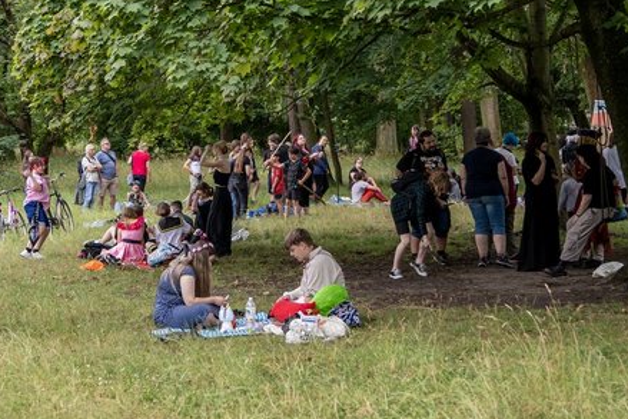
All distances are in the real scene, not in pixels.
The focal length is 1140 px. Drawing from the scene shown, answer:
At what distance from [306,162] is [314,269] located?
1253 cm

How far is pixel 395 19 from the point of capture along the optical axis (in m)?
10.3

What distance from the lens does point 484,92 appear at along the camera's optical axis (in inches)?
963

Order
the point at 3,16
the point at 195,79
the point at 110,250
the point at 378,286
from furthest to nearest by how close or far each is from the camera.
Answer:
the point at 3,16, the point at 110,250, the point at 378,286, the point at 195,79

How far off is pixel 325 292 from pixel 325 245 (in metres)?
7.79

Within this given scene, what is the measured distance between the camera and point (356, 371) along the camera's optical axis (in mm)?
8363

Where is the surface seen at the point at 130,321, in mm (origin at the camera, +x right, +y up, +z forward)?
(-1804, -1094, 11244)

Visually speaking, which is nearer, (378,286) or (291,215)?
(378,286)

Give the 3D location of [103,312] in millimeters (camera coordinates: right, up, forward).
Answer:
(-2185, -1066, 11845)

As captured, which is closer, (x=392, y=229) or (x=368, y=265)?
(x=368, y=265)

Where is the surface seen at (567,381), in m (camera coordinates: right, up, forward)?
(1.63, -1.10, 7.53)

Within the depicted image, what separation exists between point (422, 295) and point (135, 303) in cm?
312

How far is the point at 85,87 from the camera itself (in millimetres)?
11980

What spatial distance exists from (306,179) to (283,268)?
24.3ft

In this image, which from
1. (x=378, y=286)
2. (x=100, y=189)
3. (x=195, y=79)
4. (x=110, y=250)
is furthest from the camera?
(x=100, y=189)

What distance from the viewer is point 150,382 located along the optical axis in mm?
8272

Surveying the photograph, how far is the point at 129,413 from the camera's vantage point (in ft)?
24.4

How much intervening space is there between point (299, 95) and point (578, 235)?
144 inches

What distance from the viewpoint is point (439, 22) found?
1127cm

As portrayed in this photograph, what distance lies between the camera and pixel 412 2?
9285 millimetres

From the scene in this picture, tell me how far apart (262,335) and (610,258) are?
564cm

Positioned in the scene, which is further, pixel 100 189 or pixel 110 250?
pixel 100 189

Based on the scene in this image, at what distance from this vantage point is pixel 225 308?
10458 millimetres
